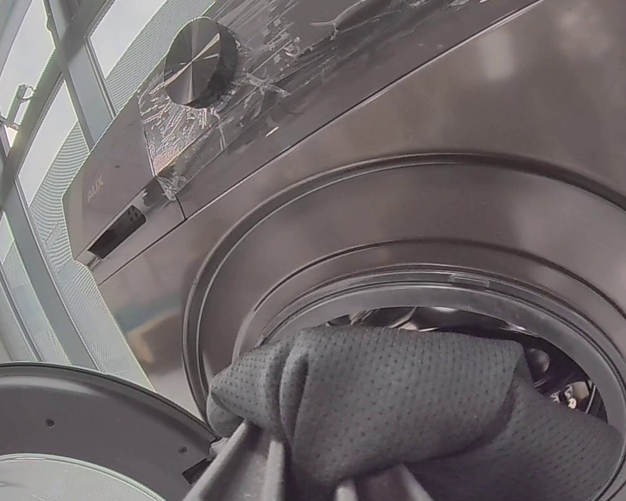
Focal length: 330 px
i need the depth for the spot at pixel 19,102 Answer: roughly 158.0 cm
distance from the spot at pixel 41,412 to the spot at pixel 445,256? Answer: roughly 35.5 cm
How far into the scene is the spot at pixel 77,377, counting from the camera? Answer: roughly 26.2 cm
How far off is the spot at pixel 41,412 from whoever took this picture? Answer: roughly 22.8 cm
